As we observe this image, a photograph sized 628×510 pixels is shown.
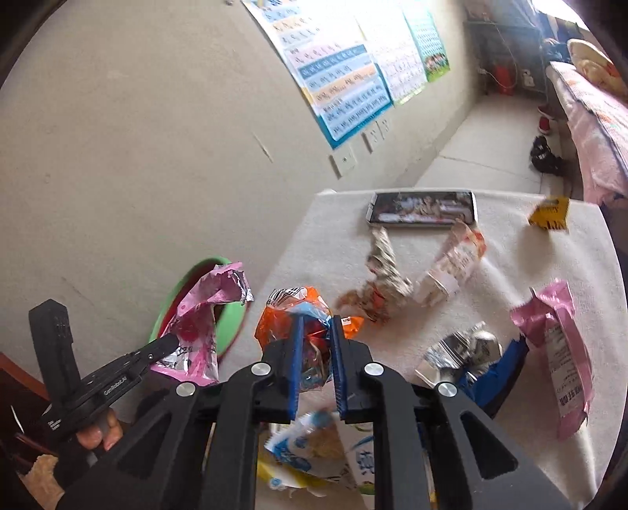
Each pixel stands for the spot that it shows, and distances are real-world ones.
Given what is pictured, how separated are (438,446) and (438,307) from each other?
0.684ft

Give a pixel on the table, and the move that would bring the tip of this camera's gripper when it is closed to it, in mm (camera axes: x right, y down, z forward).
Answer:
(510, 243), offset (240, -62, 96)

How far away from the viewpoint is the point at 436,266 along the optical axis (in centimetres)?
21.8

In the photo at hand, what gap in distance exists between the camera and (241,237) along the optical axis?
0.624 meters

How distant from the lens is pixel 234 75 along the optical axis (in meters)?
0.425

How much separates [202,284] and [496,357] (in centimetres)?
27.8

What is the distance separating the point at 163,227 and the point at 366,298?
0.490 m

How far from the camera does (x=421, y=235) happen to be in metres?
0.297

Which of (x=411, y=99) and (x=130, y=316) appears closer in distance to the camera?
(x=130, y=316)

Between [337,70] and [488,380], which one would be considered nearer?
[488,380]

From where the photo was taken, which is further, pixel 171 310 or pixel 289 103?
pixel 289 103

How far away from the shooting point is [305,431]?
0.588 feet

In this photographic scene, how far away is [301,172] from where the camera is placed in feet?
2.177

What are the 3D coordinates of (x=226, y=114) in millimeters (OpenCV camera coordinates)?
(-211, -356, 465)

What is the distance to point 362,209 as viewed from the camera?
379mm

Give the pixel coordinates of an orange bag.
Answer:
(287,312)

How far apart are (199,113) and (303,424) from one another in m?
0.601

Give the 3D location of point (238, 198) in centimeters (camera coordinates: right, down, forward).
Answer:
(-19.5, -16.6, 57.7)

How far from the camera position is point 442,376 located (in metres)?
0.152
